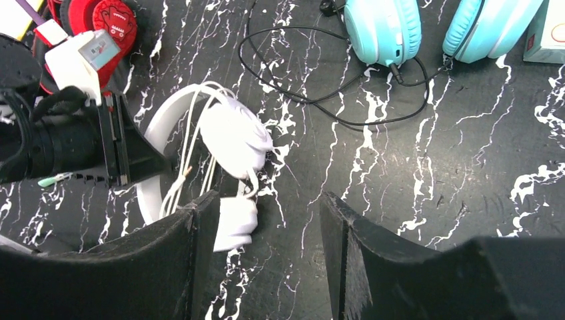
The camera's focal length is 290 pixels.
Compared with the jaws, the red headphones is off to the left.
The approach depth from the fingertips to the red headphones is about 29.1 cm.
